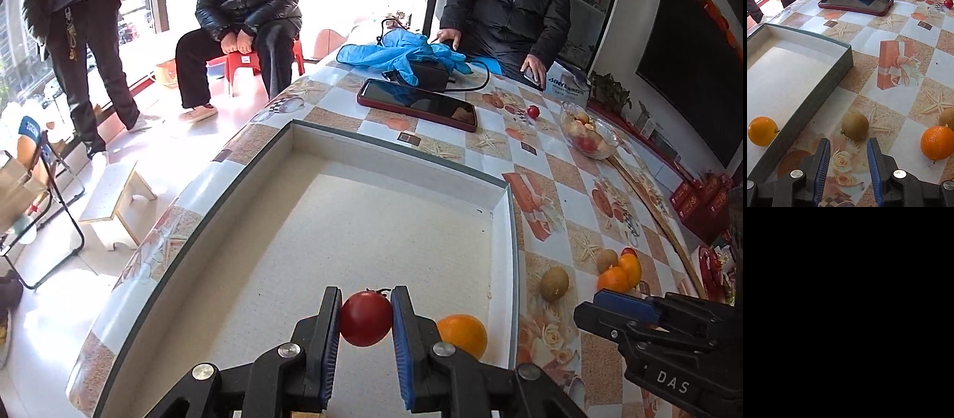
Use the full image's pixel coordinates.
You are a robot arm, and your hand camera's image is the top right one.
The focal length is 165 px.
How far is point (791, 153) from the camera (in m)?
0.17
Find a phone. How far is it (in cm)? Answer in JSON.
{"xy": [856, 3], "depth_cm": 30.3}
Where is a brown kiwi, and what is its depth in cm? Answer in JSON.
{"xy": [855, 127], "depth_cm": 15.7}
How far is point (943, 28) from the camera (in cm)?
24.6
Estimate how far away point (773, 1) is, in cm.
148.1
